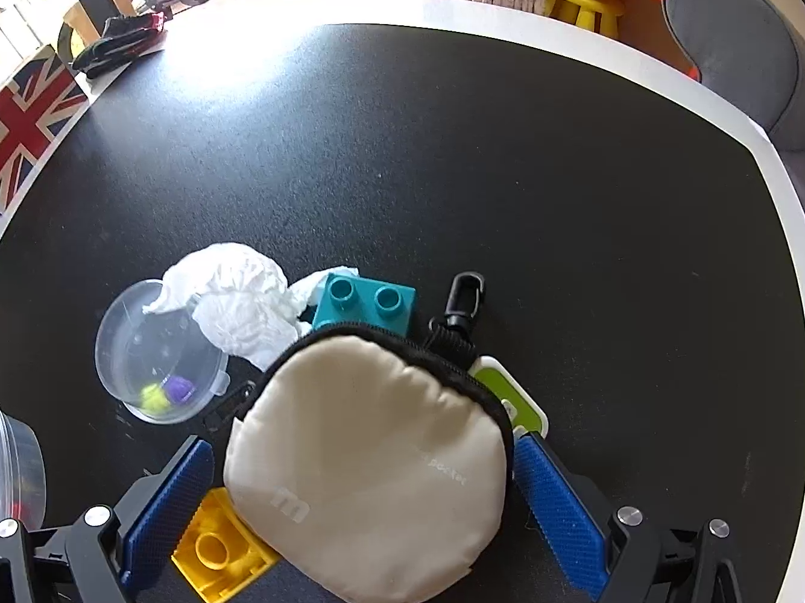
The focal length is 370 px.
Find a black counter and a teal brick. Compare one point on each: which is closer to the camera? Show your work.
Black counter: pixel (481, 156), depth ~ 16.2 cm
Teal brick: pixel (367, 303), depth ~ 12.1 cm
Depths: 12.1 < 16.2
Answer: teal brick
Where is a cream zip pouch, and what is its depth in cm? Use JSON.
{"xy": [367, 476], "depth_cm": 9.3}
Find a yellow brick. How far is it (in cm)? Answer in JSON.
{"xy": [222, 549], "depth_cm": 9.9}
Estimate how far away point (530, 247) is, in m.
0.143
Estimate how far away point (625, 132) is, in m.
0.162
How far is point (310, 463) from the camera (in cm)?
9.5
